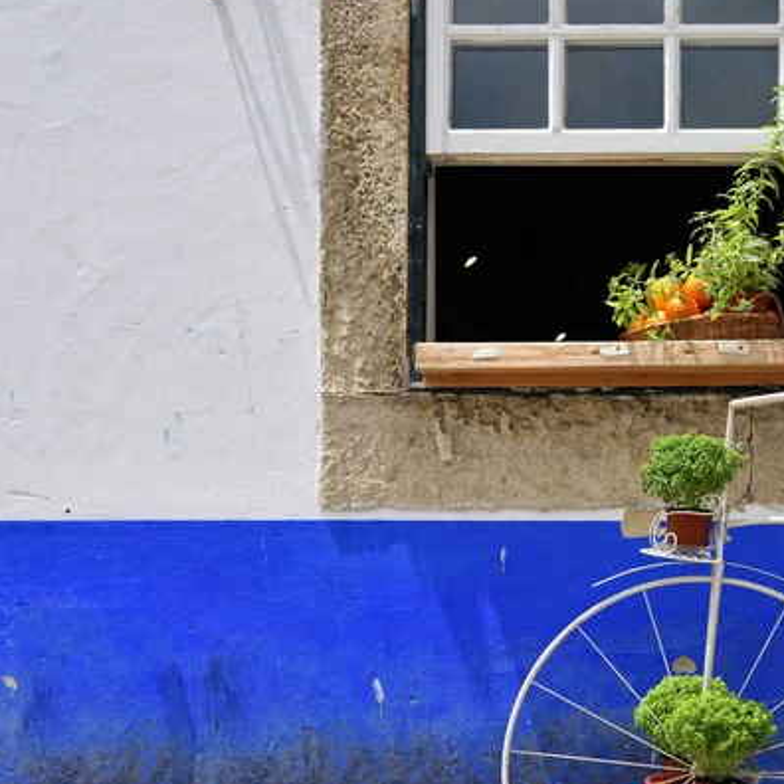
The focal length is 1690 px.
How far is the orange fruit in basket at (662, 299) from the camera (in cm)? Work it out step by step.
Endpoints: (664, 276), (664, 317)
Real span ≈ 11.8 cm
Apparent span = 317 − 276 = 41 px
Distance from the camera = focal length × real span ÷ apparent span = 1690 × 11.8 ÷ 41 = 486.4 cm
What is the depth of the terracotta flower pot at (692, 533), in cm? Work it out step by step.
Endpoints: (665, 528), (713, 528)
Real span ≈ 12.6 cm
Apparent span = 713 − 665 = 48 px
Distance from the camera = focal length × real span ÷ apparent span = 1690 × 12.6 ÷ 48 = 443.6 cm
